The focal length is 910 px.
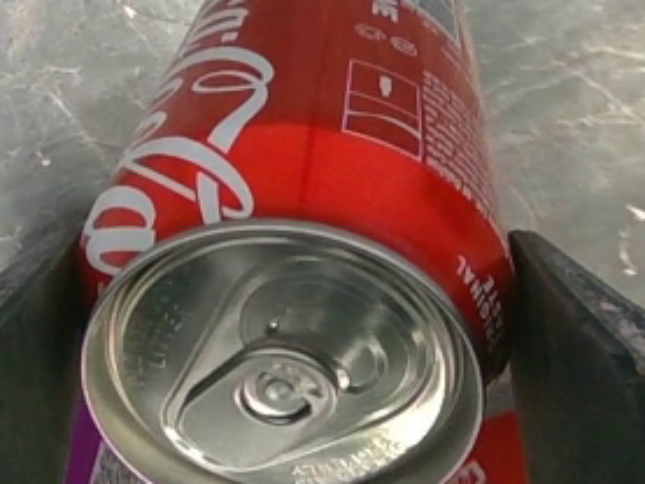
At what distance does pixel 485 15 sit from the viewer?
22.4cm

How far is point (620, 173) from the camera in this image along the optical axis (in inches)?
9.96

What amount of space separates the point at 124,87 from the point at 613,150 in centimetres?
13.3

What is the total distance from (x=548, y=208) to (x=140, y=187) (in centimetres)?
16.5

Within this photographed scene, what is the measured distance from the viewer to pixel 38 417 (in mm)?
115

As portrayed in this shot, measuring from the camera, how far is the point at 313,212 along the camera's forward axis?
0.113 m

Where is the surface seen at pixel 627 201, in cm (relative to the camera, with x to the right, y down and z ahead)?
(8.6, -1.2, 25.9)

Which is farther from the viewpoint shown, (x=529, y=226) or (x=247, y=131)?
(x=529, y=226)

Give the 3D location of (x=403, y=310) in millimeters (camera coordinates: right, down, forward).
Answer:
(10, 8, 118)

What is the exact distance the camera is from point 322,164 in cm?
11.6

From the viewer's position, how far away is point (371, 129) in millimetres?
122

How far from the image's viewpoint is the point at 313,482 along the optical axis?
13.4 centimetres

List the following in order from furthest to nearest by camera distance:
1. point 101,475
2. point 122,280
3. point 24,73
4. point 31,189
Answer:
point 31,189 → point 24,73 → point 101,475 → point 122,280

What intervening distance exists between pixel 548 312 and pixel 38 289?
2.55 inches

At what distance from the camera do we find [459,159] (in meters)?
0.130

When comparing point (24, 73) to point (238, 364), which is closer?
point (238, 364)

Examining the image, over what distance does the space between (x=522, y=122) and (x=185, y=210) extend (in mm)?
148

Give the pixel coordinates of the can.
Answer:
[331, 131]
